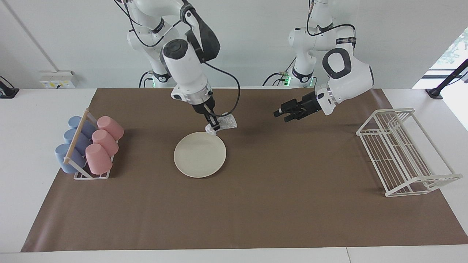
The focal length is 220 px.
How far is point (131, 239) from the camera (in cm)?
79.3
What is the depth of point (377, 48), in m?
1.821
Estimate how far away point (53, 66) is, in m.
1.812
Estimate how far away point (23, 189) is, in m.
0.891
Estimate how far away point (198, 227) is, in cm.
82.4
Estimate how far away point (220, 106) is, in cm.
117.2
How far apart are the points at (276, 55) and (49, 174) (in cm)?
164.3
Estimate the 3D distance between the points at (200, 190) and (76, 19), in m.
1.506
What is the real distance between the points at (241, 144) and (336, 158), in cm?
42.4
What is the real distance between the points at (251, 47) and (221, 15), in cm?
34.2
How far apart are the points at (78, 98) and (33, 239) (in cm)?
68.9
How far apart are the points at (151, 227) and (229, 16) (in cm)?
138.8
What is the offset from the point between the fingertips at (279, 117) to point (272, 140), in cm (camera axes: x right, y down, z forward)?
-0.3, 9.8, 15.6
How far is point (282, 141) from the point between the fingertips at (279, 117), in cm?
18.8
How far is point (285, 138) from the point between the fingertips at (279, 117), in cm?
19.5
